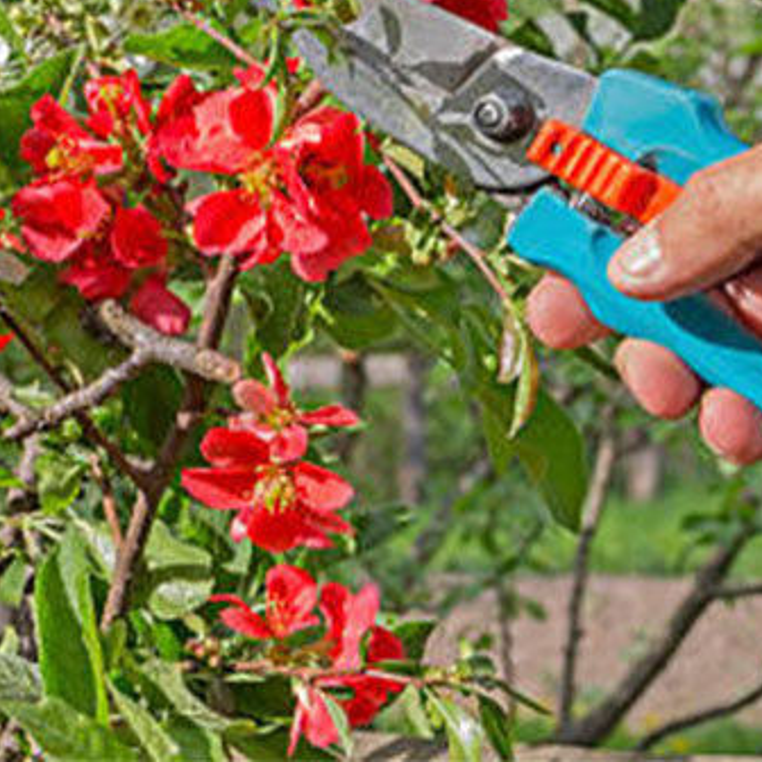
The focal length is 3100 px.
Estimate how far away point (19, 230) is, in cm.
76.4
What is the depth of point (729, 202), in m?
0.71
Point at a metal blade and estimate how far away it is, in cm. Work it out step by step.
Position in the image: (443, 82)
Edge pixels: (300, 32), (577, 123)
Size in pixels = sqrt((577 - 300)^2 + (123 - 32)^2) = 292 px
Real size: about 7.0 cm
Distance from the camera = focal length * real size / size in pixels = 3100 * 7.0 / 292 = 74.3 cm
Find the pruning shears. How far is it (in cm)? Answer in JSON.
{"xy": [620, 187], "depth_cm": 74.1}
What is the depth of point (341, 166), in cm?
73.0
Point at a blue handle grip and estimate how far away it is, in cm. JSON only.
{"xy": [720, 339], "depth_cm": 74.9}
